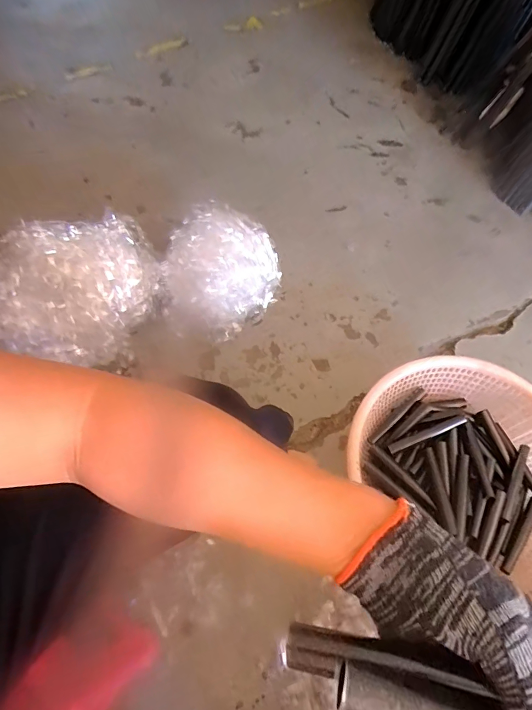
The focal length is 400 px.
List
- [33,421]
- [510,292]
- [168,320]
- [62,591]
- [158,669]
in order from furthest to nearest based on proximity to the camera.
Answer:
[510,292] → [168,320] → [158,669] → [62,591] → [33,421]

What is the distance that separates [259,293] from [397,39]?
3.606ft

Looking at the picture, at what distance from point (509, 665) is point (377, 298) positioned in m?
0.820

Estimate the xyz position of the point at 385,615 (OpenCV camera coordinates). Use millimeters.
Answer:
(67, 146, 221)

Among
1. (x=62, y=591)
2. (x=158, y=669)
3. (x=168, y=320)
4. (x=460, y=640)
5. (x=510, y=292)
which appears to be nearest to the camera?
(x=460, y=640)

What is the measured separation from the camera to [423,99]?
1225 mm

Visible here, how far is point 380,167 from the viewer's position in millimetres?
1092

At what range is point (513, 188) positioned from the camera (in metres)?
1.073

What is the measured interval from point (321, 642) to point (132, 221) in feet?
2.537

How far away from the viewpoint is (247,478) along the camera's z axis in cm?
24.0

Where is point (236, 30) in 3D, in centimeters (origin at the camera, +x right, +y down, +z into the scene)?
(-10.4, -115.2, 140.3)

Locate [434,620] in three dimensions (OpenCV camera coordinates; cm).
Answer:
(8.4, 13.2, 19.7)

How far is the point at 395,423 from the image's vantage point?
0.759m

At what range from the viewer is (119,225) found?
2.551 feet

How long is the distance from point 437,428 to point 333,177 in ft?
2.307

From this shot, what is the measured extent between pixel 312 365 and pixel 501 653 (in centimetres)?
67.9

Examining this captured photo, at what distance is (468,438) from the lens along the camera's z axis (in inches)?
28.39

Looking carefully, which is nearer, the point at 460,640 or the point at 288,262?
the point at 460,640

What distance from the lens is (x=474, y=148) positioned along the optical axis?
45.38 inches

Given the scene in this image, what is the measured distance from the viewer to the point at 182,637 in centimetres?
63.4

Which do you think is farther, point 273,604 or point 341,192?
point 341,192

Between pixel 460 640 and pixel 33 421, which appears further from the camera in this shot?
pixel 33 421

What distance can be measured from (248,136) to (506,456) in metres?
1.042
